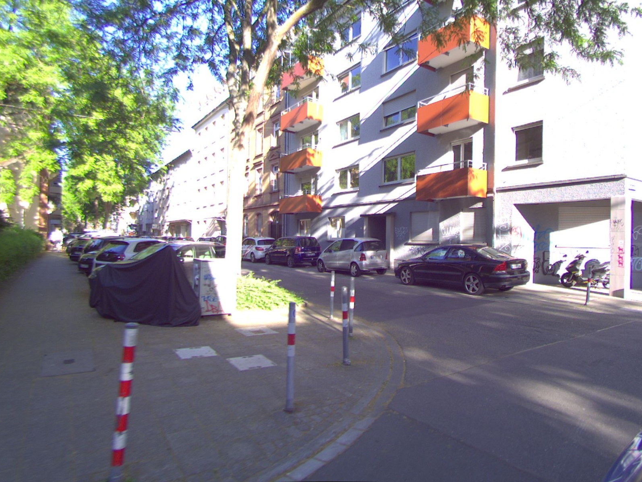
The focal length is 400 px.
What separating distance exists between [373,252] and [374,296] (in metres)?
5.28

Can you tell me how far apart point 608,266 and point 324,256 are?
10.9 m

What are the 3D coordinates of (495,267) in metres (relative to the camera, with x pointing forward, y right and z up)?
(11.04, 4.88, -0.72)

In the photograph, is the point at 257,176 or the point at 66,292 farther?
the point at 257,176

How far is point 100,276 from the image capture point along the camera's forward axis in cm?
729

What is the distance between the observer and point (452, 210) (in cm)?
1653

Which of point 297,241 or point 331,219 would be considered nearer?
point 297,241

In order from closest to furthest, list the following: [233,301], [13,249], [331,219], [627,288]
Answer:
[233,301]
[627,288]
[13,249]
[331,219]

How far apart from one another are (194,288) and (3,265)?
299 inches

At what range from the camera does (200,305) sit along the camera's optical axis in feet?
23.3

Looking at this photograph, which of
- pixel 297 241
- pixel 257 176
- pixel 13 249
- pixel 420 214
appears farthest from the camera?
pixel 257 176

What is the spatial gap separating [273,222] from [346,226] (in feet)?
32.6

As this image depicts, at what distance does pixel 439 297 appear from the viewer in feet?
35.7

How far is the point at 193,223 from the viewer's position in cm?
4907

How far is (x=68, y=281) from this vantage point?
12393 mm

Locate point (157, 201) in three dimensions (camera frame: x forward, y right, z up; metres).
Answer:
(67.99, -27.61, 6.45)

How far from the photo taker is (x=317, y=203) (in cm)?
2465

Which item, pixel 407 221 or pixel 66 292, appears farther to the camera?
pixel 407 221

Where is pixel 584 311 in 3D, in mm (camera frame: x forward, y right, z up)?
(8878, 5950, -1529)

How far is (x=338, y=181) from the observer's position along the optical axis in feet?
82.0

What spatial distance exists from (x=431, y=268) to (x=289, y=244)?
33.9ft

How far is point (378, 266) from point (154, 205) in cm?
6261

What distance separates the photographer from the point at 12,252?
1272cm
